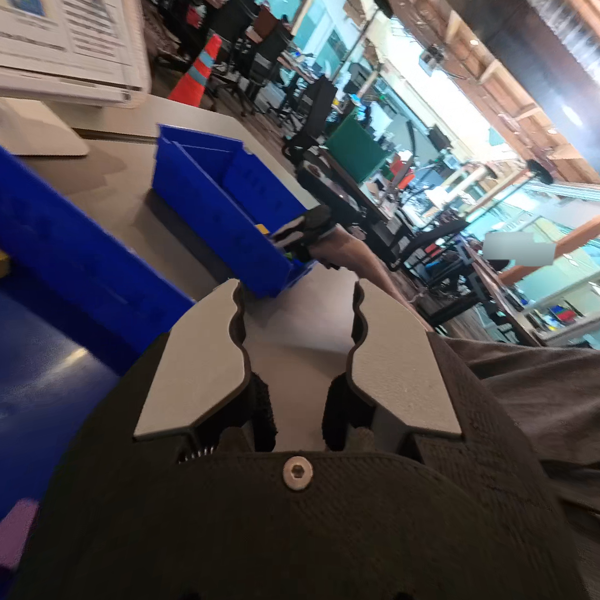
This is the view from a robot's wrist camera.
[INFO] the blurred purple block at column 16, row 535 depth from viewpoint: 14.4 centimetres.
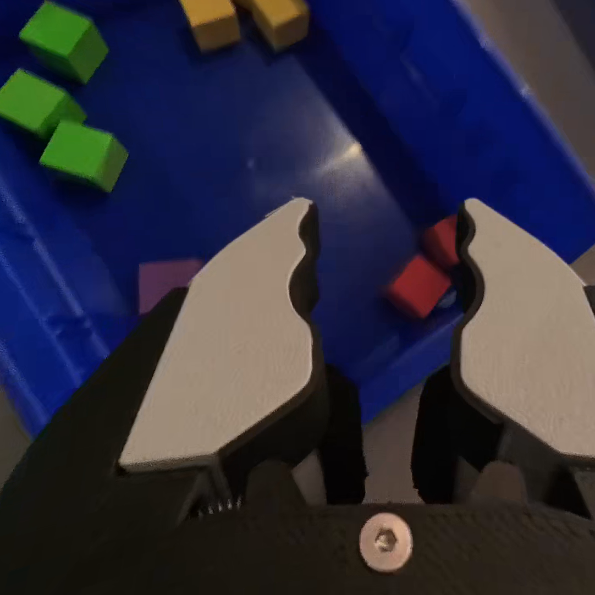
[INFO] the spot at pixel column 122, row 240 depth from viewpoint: 26.3 centimetres.
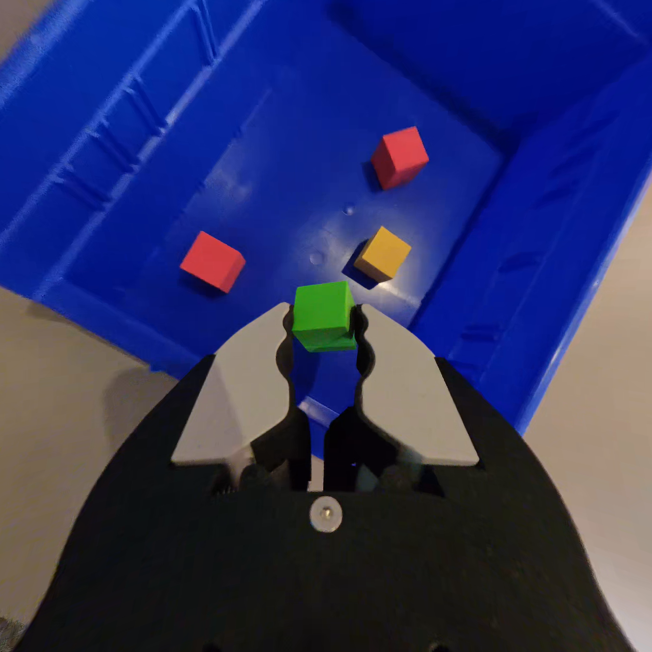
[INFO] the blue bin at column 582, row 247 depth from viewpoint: 12.4 centimetres.
